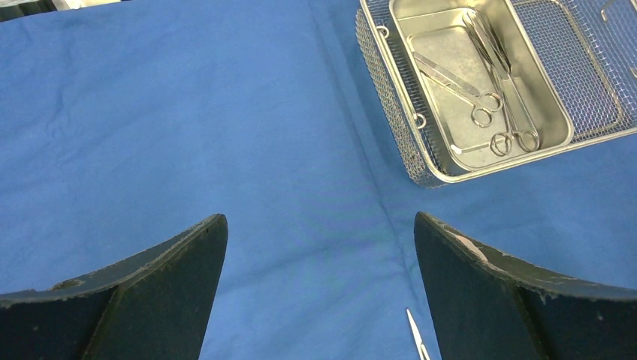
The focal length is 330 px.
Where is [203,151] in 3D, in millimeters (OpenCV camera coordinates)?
(-135, -33, 365)

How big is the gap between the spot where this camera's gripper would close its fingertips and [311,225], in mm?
209

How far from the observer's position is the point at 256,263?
0.34 meters

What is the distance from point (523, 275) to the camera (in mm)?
79

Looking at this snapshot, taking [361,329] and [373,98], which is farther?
[373,98]

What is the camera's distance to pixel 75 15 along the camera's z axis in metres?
0.38

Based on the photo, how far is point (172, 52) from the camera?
39.1cm

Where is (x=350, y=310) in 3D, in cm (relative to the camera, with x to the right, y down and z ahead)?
(2.8, 13.4, 33.7)

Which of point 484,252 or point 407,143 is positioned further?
point 407,143

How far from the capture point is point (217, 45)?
0.40 meters

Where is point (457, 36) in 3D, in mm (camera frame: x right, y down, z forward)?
(181, -196, 435)

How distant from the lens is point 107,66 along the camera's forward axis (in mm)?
378

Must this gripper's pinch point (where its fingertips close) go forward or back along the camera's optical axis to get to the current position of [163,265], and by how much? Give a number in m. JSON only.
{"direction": "back", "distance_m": 0.061}

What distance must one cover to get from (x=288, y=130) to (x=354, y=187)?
4.02 inches

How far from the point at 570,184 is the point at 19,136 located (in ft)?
2.10

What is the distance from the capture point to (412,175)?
14.52 inches

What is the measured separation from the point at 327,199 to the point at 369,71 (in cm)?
16.8

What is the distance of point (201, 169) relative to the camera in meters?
0.36

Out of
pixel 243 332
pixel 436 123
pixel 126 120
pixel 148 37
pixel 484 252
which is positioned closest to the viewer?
pixel 484 252

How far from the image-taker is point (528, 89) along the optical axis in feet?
1.34

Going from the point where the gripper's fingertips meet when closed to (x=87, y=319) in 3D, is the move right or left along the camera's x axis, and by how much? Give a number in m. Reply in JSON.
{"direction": "left", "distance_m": 0.042}

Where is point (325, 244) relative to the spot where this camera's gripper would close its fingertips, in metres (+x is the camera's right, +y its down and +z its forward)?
(0.004, 0.050, 0.202)

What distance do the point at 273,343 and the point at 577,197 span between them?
39.6 centimetres

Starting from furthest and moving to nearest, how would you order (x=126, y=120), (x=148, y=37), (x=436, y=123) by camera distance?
(x=148, y=37)
(x=126, y=120)
(x=436, y=123)

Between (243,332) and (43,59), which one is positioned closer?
(243,332)

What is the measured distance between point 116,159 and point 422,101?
0.34 metres

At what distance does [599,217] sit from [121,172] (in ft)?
1.84
